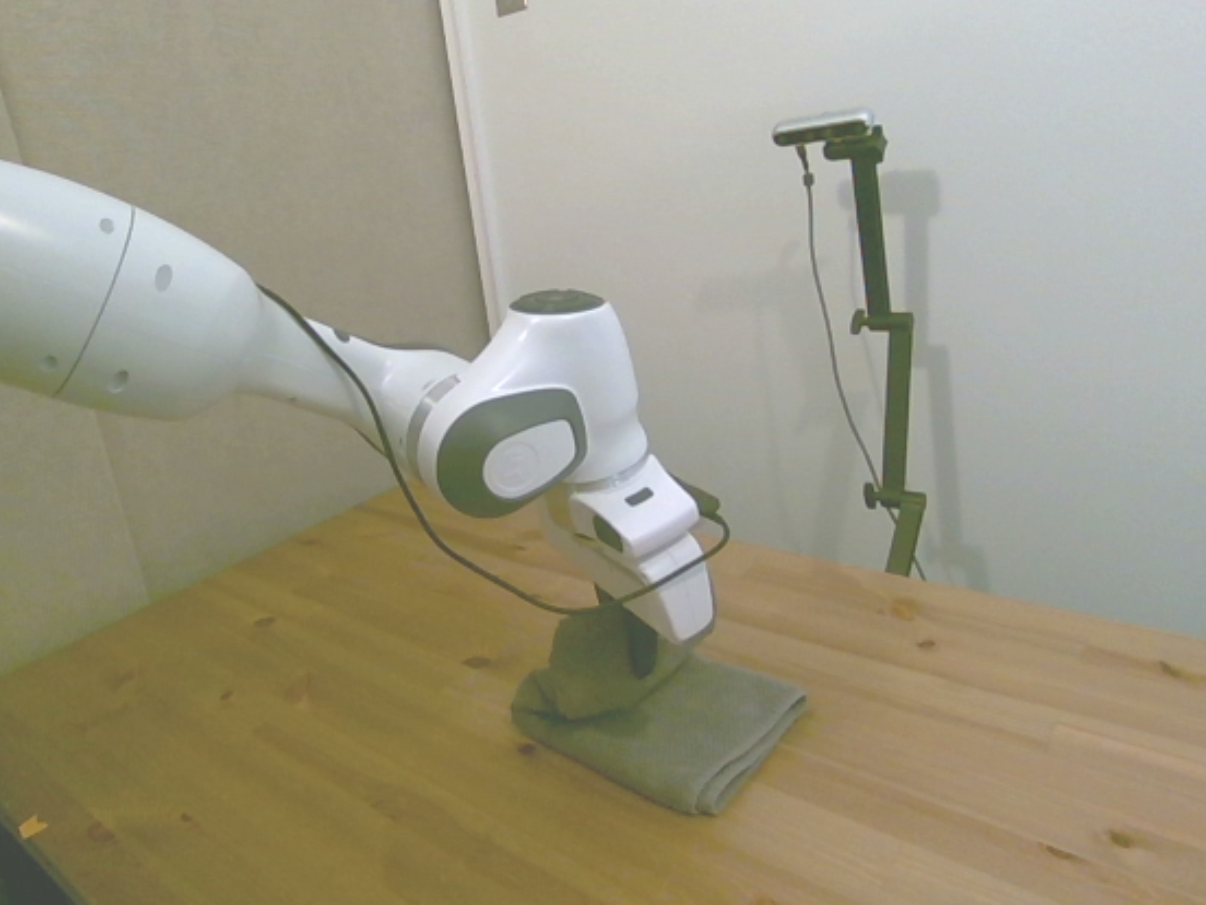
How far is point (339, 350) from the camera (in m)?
0.612
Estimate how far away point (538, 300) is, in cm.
60.5
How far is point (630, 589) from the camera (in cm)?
65.9
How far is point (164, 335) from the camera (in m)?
0.431
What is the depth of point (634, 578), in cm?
64.5
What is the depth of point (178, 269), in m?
0.437
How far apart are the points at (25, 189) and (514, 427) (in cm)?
29.4
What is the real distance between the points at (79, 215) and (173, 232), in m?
0.048
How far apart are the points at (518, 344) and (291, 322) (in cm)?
15.4
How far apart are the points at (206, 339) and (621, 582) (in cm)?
36.9
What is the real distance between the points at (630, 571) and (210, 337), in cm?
35.4
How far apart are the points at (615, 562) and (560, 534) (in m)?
0.090
